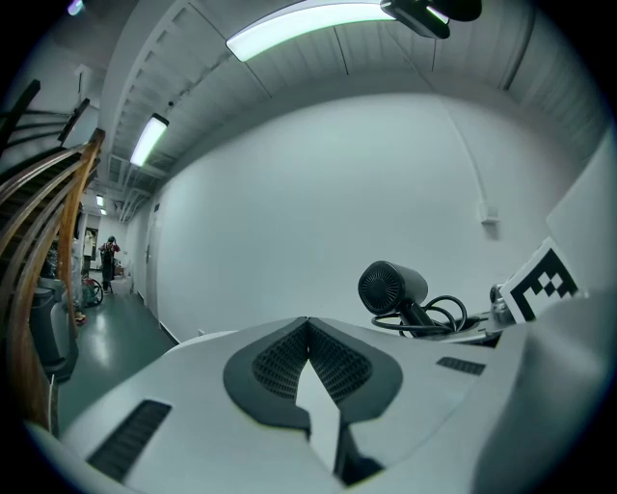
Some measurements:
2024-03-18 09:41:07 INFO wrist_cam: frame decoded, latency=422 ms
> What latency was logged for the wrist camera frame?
422 ms
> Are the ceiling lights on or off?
Switched on
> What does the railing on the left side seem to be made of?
It seems to be made of wood.
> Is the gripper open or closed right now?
The gripper looks closed, with its two dark fingers meeting at the tips.
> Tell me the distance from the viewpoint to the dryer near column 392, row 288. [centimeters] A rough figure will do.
16 cm
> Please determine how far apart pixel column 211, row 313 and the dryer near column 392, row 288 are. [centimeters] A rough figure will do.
121 cm
